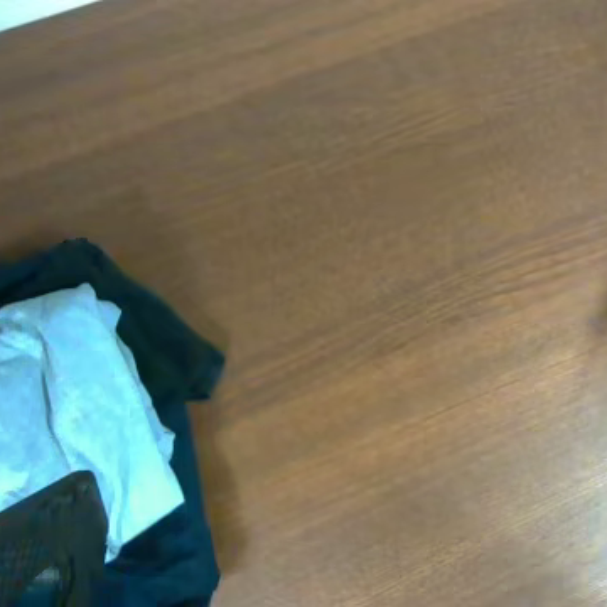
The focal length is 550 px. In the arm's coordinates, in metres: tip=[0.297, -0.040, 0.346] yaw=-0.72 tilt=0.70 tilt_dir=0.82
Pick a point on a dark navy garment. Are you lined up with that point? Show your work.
Dark navy garment: pixel (164, 572)
Going straight down, the gripper lands at: (360, 451)
Error right in the image: about -0.131 m
Error up in the image: about -0.080 m
Image right, in the arm's axes = (cos(yaw), sin(yaw)) = (cos(-0.72), sin(-0.72)) = (0.752, -0.659)
Image up, in the arm's axes = (-sin(yaw), cos(yaw)) = (0.659, 0.752)
Move = error right * image right + error up * image up = -0.131 * (0.752, -0.659) + (-0.080) * (0.659, 0.752) = (-0.151, 0.026) m
New position = tip + move = (0.297, -0.040) + (-0.151, 0.026) = (0.146, -0.014) m
Length of the move = sqrt((-0.151)^2 + 0.026^2) = 0.153 m
Lined up (within 0.02 m)? 0.153 >= 0.02, so no
